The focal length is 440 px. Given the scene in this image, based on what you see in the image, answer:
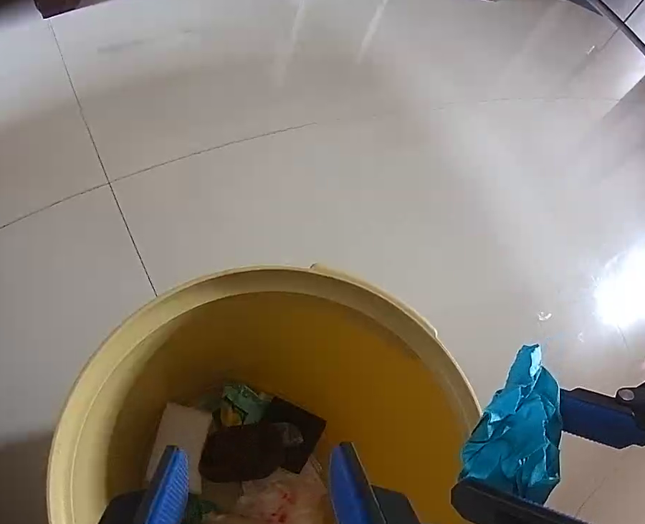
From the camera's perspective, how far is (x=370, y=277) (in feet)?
2.097

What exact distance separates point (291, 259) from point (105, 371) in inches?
15.84

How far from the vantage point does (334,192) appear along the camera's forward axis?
2.265ft

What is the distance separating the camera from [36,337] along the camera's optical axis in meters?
0.458

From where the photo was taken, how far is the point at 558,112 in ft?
3.658

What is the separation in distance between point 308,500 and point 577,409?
33.8cm

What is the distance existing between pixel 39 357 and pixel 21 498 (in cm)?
17.8

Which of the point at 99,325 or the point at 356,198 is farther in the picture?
the point at 356,198

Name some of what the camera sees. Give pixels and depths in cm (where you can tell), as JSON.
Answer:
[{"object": "brown sock", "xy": [248, 454], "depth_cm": 41.1}, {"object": "paper ball", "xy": [516, 429], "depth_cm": 13.3}, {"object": "yellow bin", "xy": [430, 370], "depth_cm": 29.8}, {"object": "clear plastic bag", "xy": [287, 522]}]

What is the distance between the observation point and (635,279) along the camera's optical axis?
89.3 centimetres

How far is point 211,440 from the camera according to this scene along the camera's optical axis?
404 mm

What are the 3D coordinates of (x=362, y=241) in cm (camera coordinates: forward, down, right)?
(66.4, -3.1, 6.1)

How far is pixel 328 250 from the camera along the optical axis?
637mm

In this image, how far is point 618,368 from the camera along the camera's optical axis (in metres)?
0.746

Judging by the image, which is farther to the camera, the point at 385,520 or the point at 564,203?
the point at 564,203

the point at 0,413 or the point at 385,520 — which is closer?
the point at 385,520

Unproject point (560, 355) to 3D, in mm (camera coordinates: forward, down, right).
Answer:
(699, 144, 433)

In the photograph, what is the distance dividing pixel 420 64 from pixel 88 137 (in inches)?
29.23
